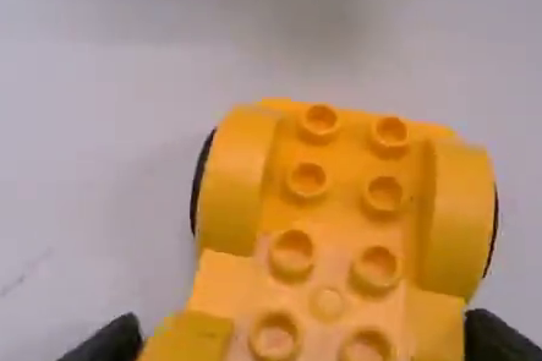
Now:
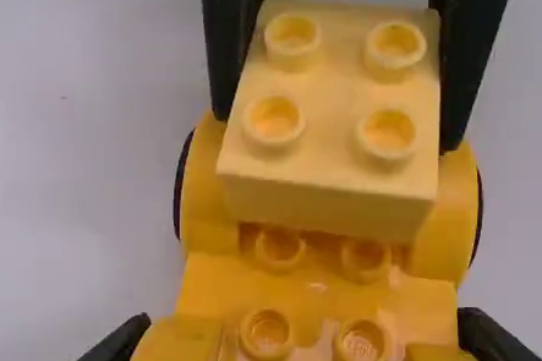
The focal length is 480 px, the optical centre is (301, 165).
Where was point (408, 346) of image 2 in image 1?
moved
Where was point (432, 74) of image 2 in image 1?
moved
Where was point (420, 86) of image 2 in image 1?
moved
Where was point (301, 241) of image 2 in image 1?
moved
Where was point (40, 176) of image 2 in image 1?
out of view
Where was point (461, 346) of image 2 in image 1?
on the gripper
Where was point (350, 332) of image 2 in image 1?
moved
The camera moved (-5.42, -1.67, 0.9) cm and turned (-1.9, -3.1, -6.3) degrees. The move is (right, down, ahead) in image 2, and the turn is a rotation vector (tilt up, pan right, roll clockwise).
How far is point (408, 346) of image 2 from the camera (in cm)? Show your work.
Same point in image 1: it moved, so can't triangulate
Depth by eye ≈ 7.9 cm
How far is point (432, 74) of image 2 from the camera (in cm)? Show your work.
Same point in image 1: it moved, so can't triangulate
Depth by eye ≈ 7.9 cm
